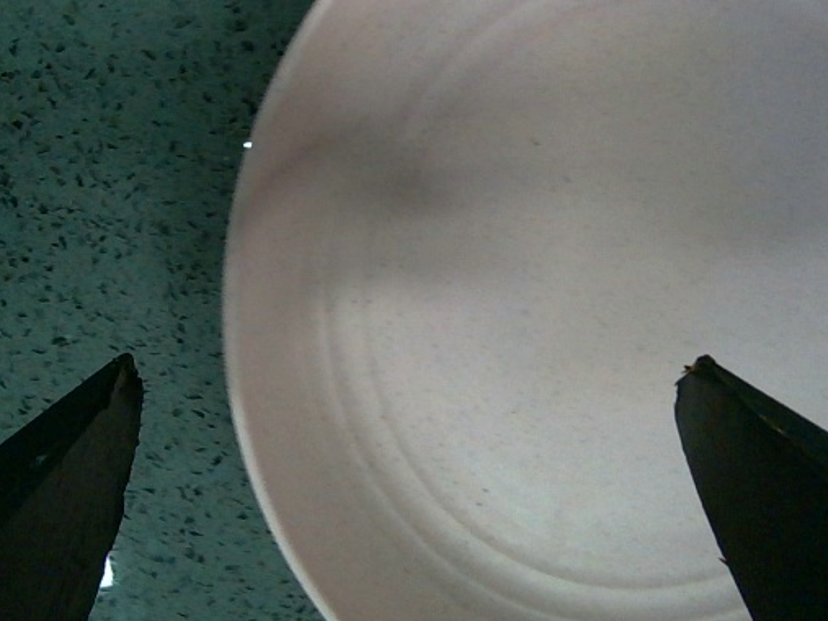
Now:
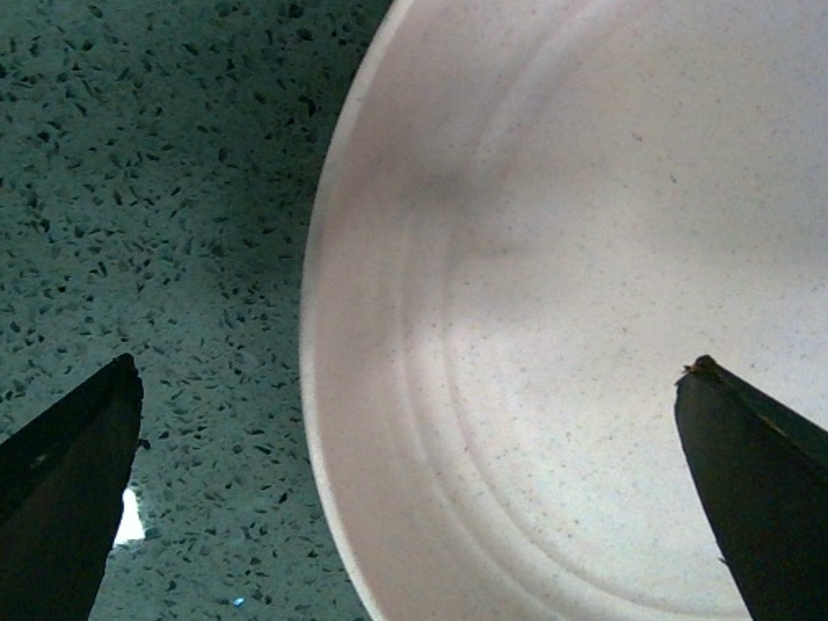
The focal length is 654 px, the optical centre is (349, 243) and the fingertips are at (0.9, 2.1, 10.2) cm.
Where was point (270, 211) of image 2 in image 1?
[213, 197]
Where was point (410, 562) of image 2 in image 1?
[328, 518]
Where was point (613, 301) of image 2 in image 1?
[515, 285]
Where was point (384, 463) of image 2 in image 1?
[307, 425]
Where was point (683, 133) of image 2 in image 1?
[575, 139]
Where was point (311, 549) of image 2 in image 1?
[241, 511]
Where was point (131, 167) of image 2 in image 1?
[92, 154]
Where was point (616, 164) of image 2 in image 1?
[517, 164]
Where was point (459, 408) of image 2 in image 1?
[377, 379]
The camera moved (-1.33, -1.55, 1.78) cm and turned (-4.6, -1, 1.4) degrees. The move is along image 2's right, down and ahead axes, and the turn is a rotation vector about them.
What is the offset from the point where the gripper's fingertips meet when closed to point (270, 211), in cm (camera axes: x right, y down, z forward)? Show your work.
In image 1: (213, 197)
Lens distortion: small
Without the rotation = (213, 197) rotated by (4.6, 1, -1.4) degrees = (222, 147)
Parallax in y = 147 - 211 = -64 px
Pixels from centre = 147 - 243 = -96 px
Depth = (focal length * move down - pixels from centre * move ahead) / parallax = (654 * (-1.55) - (-96) * 1.78) / (-64) = (-1013.7 - (-170.88)) / (-64) = -842.82 / (-64) = 13.2 cm
Right of the camera = (x - centre x) * depth / focal length = (270 - 349) * 13.2 / 654 = -1.6 cm
Down from the camera = (y - centre y) * depth / focal length = (211 - 243) * 13.2 / 654 = -0.6 cm
Offset = (right, down, depth) - fingertips = (-1.6, -0.6, 13.2) - (0.9, 2.1, 10.2) = (-2.5, -2.7, 3.0) cm
If I closed now, would that point be between the fingertips? no
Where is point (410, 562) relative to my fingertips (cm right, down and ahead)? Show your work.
In image 1: (328, 518)
Lens distortion: small
Without the rotation = (328, 518) rotated by (4.6, 1, -1.4) degrees = (346, 458)
Parallax in y = 458 - 562 = -104 px
Pixels from centre = 458 - 243 = 215 px
Depth = (focal length * move down - pixels from centre * move ahead) / parallax = (654 * (-1.55) - 215 * 1.78) / (-104) = (-1013.7 - 382.7) / (-104) = -1396.4 / (-104) = 13.4 cm
Right of the camera = (x - centre x) * depth / focal length = (410 - 349) * 13.4 / 654 = 1.2 cm
Down from the camera = (y - centre y) * depth / focal length = (562 - 243) * 13.4 / 654 = 6.5 cm
Offset = (right, down, depth) - fingertips = (1.2, 6.5, 13.4) - (0.9, 2.1, 10.2) = (0.3, 4.4, 3.2) cm
If I closed now, would that point be between the fingertips? no
